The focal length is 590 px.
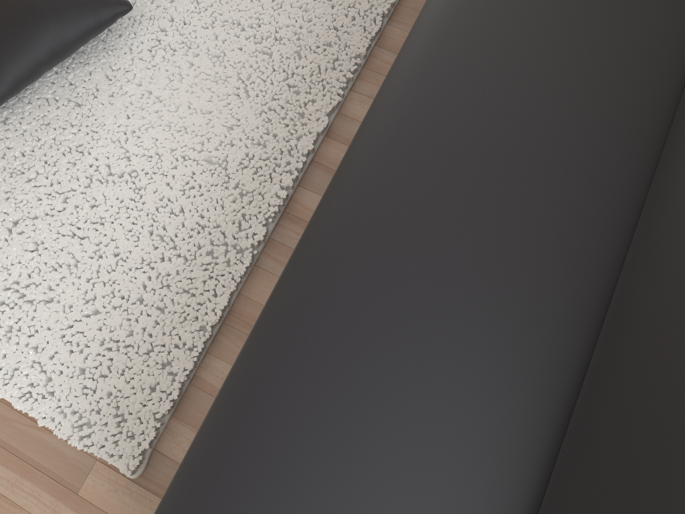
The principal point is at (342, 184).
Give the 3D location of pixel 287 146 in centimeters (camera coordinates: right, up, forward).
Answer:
(-16, 11, 169)

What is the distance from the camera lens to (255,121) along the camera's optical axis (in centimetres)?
173

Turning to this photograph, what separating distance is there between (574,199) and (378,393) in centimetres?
52

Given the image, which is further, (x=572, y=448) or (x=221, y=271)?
(x=221, y=271)

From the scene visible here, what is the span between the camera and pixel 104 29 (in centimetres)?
178

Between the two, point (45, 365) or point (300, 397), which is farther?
point (45, 365)

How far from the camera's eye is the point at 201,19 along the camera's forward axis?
1862 mm

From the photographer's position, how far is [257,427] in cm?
102

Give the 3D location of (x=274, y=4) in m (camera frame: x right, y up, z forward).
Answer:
(-0.22, 0.57, 1.87)

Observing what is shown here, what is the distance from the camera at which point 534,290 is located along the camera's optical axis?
107 cm

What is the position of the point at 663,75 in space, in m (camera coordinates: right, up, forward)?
(0.66, 0.22, 1.21)

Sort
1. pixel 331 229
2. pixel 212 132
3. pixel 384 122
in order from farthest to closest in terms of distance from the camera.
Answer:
1. pixel 212 132
2. pixel 384 122
3. pixel 331 229

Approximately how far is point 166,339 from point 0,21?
1.03m

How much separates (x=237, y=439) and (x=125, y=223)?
2.67 ft

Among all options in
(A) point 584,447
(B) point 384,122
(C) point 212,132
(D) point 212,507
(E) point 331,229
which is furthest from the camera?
(C) point 212,132

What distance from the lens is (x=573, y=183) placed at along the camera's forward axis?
3.73 ft

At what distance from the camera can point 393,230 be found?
3.70 ft

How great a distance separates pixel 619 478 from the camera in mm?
838

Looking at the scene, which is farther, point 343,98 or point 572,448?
point 343,98

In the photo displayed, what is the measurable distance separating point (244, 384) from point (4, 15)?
1325mm

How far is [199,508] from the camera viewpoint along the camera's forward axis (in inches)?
38.7

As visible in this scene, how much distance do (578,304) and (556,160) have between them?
280 millimetres

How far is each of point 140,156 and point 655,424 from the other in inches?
55.7
